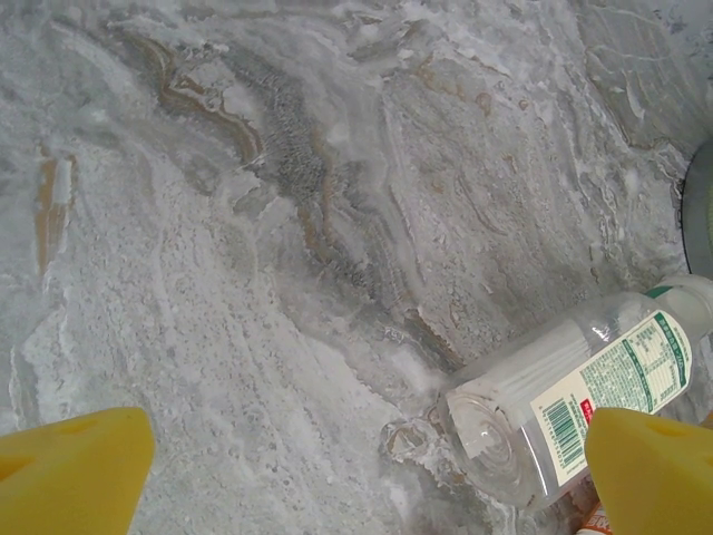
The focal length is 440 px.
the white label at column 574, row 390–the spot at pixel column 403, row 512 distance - 10 cm
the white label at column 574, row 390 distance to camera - 19 cm
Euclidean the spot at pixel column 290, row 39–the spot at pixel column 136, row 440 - 22 cm
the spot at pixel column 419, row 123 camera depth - 26 cm
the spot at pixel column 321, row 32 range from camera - 25 cm
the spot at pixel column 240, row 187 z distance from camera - 21 cm
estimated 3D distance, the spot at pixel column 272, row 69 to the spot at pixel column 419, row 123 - 9 cm
